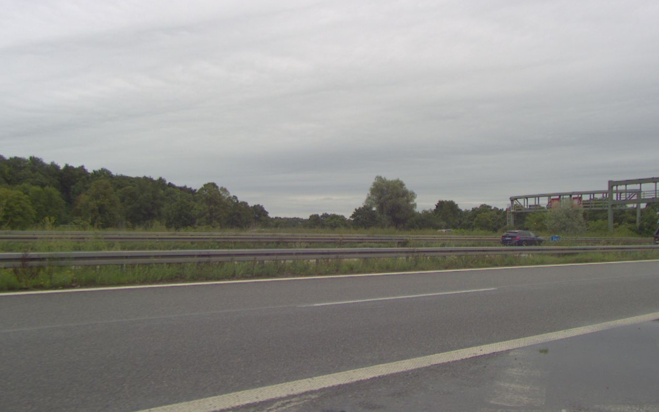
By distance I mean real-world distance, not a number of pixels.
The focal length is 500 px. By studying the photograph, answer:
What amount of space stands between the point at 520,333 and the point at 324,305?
3.35 metres

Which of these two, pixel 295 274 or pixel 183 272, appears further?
pixel 295 274

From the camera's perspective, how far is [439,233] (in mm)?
43487

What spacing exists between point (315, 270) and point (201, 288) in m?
4.91

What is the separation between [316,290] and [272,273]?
3239 millimetres

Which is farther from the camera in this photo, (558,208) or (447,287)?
(558,208)

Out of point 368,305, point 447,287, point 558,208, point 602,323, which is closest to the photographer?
point 602,323

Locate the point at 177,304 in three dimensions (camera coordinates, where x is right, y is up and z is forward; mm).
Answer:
(-2625, -1635, 8594)

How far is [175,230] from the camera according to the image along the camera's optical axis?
33.0 m

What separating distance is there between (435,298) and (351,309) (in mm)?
2327

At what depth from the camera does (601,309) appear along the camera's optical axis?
9425 mm

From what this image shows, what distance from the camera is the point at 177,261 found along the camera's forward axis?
505 inches

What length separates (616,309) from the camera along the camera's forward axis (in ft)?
31.2

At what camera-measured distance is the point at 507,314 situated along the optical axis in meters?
8.57

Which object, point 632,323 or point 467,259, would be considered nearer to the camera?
point 632,323

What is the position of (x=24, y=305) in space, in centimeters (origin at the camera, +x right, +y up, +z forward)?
(-497, -156, 803)

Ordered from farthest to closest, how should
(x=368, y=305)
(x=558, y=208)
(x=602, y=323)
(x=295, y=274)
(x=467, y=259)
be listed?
1. (x=558, y=208)
2. (x=467, y=259)
3. (x=295, y=274)
4. (x=368, y=305)
5. (x=602, y=323)

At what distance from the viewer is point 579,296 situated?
1117 cm

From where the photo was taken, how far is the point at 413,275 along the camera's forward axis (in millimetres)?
14346

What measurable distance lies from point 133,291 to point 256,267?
4525mm

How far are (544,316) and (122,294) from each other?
7630 millimetres

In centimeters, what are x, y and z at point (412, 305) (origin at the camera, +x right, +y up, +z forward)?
(152, -176, 930)

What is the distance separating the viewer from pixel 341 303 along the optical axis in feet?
30.7
